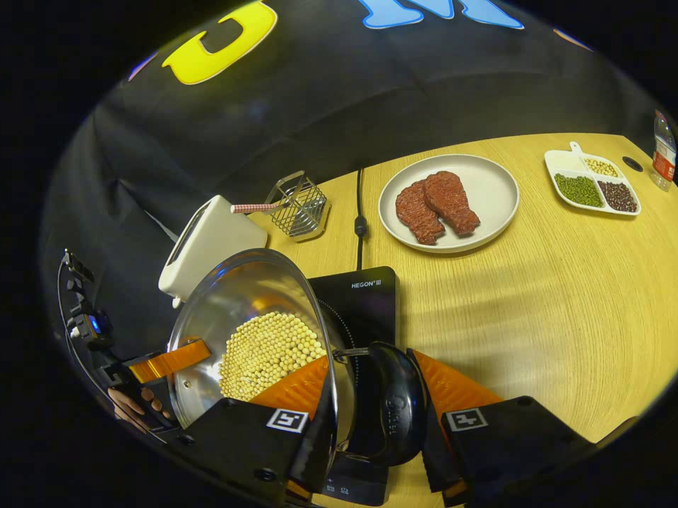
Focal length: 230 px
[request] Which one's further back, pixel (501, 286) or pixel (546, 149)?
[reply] Pixel (546, 149).
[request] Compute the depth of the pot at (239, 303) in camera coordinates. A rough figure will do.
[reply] 24 cm.
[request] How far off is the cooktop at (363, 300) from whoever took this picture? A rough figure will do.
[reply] 22 cm.
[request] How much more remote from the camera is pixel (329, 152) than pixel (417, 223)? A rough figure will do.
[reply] 19 cm.
